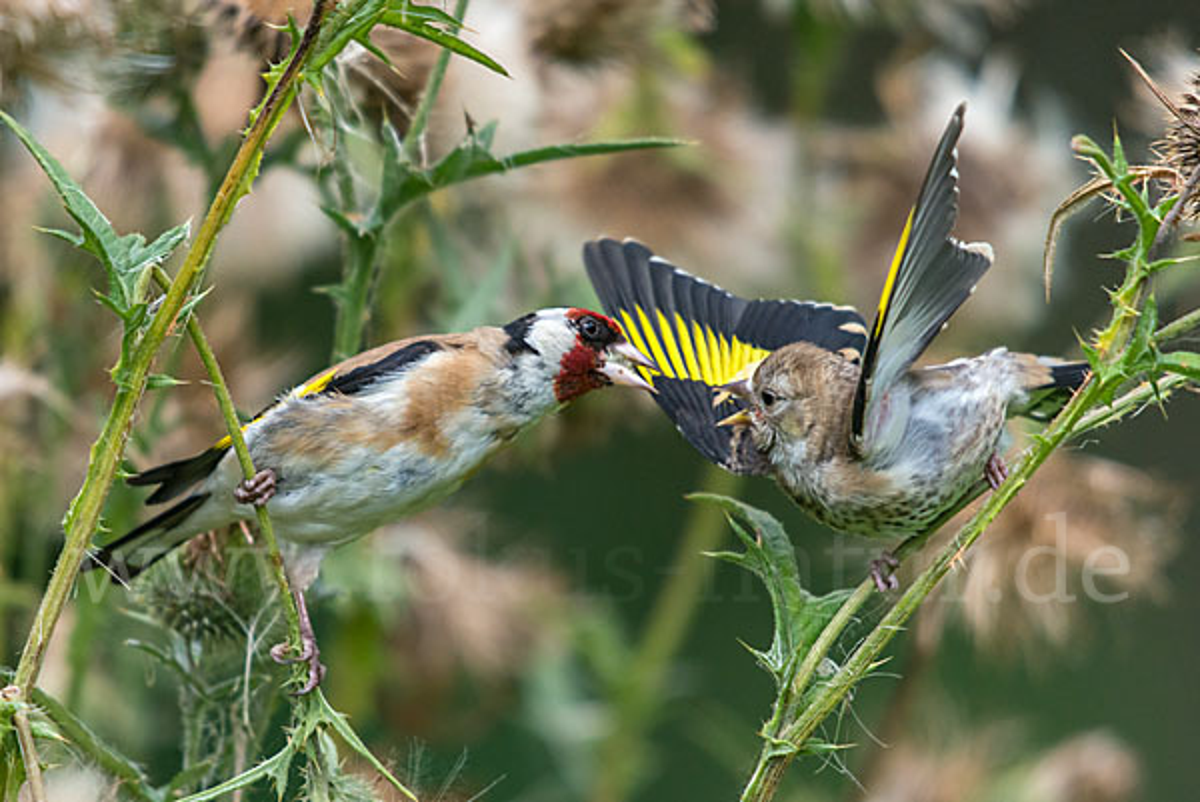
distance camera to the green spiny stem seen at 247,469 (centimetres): 49.5
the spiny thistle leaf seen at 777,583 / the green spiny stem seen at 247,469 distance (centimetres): 12.1
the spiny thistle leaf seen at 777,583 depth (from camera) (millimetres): 529
